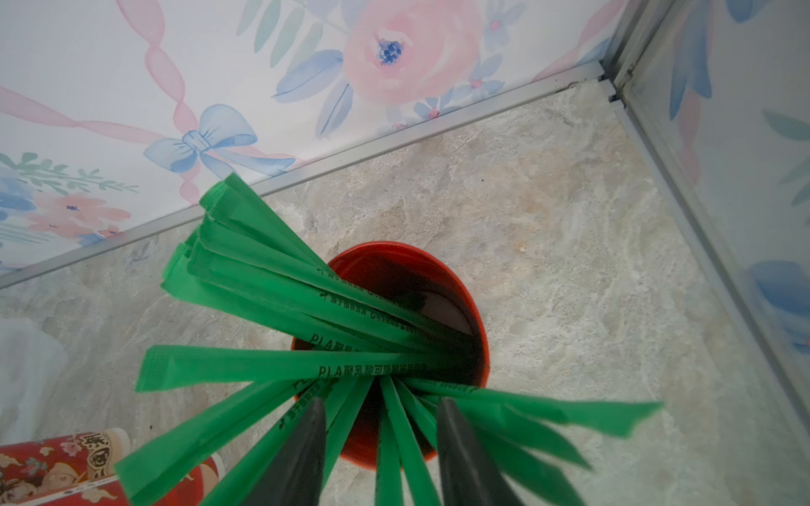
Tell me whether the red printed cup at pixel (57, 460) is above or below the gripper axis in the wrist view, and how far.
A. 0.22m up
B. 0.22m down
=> B
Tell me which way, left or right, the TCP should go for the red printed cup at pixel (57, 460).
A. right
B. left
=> B
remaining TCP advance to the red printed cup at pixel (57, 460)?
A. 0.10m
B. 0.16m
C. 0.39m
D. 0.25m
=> A
